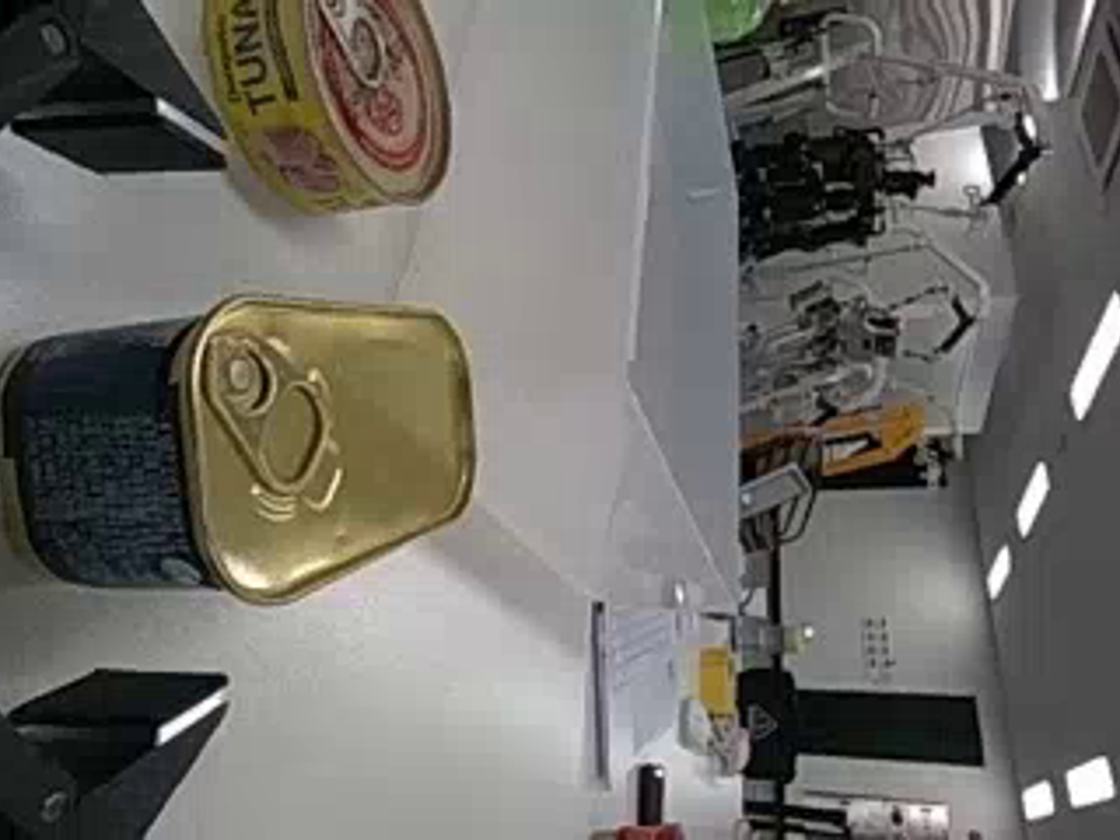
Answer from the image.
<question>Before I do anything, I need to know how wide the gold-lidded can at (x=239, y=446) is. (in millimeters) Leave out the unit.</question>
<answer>52</answer>
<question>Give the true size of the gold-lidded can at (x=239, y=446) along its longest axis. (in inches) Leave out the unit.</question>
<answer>4.2</answer>
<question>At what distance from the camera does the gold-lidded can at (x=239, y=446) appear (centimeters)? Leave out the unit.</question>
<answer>13.3</answer>
